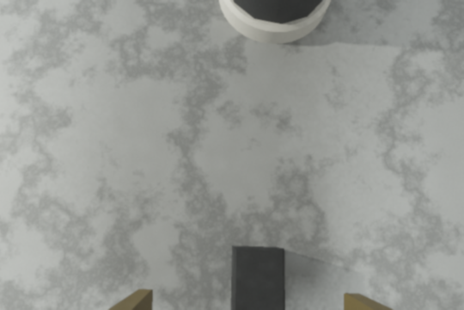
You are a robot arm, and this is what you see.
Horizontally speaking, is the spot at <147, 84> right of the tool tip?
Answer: No.
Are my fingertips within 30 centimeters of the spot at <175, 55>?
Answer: Yes.
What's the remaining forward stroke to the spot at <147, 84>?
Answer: About 14.1 centimeters, forward only.
